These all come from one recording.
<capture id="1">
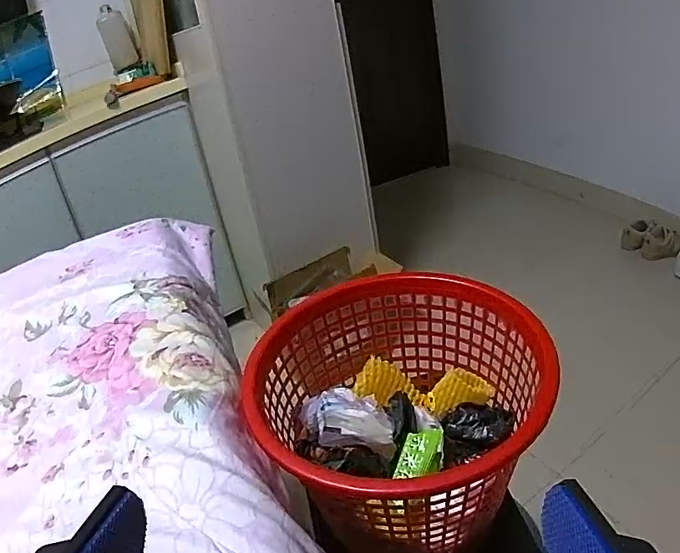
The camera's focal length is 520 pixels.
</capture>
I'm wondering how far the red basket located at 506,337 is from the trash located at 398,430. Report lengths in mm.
Roughly 106 mm
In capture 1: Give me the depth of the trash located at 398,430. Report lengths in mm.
Roughly 350 mm
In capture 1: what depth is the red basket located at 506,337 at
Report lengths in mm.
Roughly 368 mm
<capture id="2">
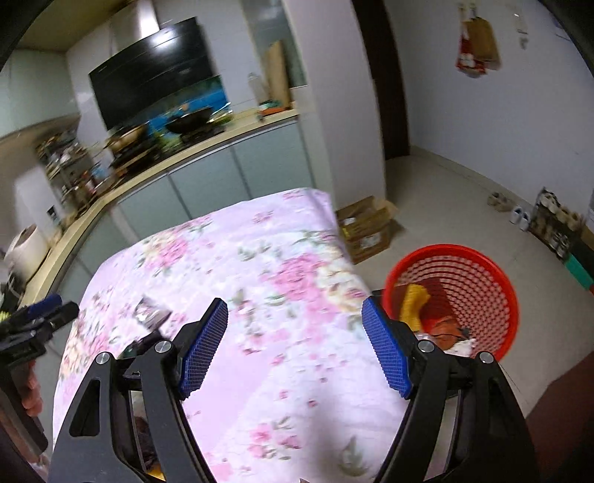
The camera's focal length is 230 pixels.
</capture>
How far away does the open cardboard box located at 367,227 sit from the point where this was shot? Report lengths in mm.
Roughly 1101 mm
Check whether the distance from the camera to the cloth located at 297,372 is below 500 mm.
Yes
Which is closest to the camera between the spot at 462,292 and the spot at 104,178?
The spot at 462,292
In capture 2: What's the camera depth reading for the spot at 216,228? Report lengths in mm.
Roughly 474 mm
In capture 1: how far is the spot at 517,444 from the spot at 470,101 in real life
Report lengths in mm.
Roughly 2381 mm
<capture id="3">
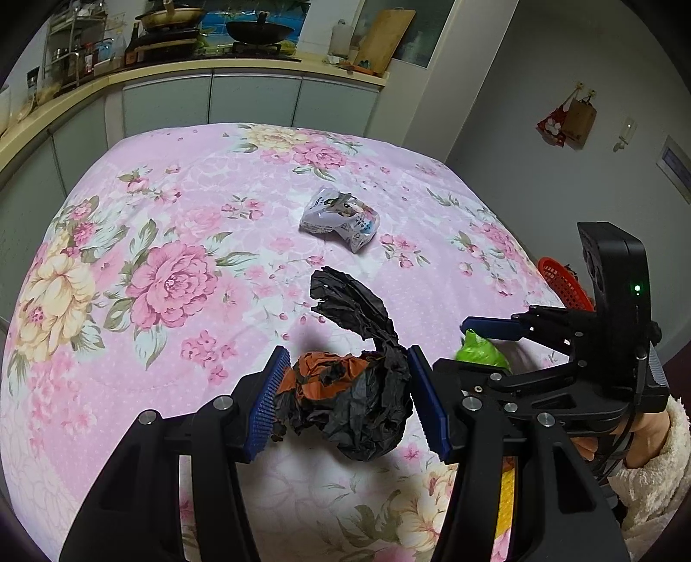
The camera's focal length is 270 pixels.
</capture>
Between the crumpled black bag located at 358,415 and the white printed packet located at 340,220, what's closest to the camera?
The crumpled black bag
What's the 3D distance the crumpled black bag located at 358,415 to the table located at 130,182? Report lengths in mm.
Roughly 326 mm
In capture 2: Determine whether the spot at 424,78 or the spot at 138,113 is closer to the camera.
The spot at 138,113
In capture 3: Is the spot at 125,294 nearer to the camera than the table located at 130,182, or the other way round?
The spot at 125,294
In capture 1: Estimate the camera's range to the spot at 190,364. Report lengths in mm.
Roughly 334 mm
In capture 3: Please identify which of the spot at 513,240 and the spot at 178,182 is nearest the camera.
The spot at 178,182
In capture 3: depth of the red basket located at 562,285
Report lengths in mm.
Roughly 451 mm
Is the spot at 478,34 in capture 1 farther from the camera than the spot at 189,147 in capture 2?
Yes
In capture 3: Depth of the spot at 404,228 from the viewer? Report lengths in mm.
Roughly 295 mm
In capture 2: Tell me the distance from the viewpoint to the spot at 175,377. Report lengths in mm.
Roughly 61 mm
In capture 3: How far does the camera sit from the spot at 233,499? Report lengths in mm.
Roughly 40 mm
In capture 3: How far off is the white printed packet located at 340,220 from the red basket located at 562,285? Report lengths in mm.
Roughly 543 mm
